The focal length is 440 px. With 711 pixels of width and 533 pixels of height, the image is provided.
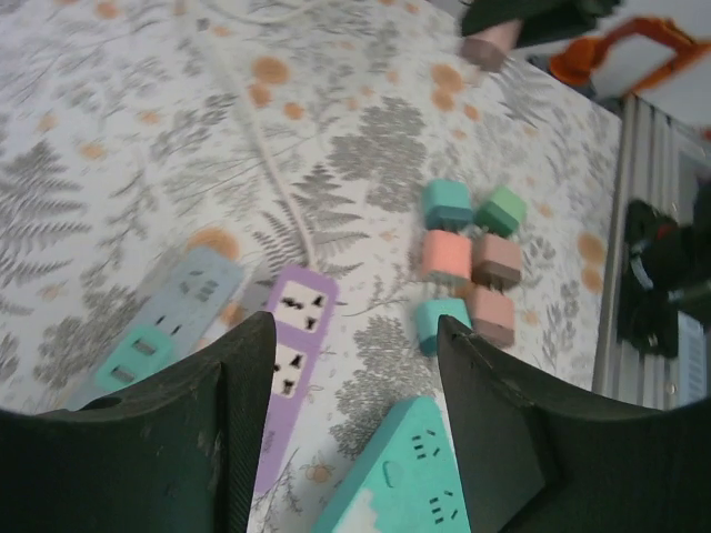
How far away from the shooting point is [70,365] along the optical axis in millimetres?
295

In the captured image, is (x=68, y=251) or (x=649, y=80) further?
(x=649, y=80)

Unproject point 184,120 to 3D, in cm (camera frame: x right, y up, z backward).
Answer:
(-15.3, 13.6, -39.9)

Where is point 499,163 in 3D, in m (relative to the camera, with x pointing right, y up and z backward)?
(0.172, 0.120, -0.504)

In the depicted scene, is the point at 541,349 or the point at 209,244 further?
the point at 541,349

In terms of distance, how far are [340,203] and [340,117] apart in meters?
0.107

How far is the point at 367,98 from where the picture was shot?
0.481 meters

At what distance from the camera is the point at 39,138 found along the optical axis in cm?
35.1

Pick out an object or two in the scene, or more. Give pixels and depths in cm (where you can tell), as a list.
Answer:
- purple strip [292, 333]: 31.9 cm
- white cable [261, 144]

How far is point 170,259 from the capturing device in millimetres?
345

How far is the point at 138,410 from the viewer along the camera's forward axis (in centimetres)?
6.7

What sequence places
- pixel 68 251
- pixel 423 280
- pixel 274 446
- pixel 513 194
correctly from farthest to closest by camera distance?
pixel 513 194 → pixel 423 280 → pixel 68 251 → pixel 274 446

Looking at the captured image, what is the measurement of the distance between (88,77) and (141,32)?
3.00 inches

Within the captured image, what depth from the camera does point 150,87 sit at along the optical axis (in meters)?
0.402

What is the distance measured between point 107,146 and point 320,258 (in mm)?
204

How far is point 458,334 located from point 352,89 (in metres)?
0.421

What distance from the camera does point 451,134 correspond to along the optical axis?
0.498 metres

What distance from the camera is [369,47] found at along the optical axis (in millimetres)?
515
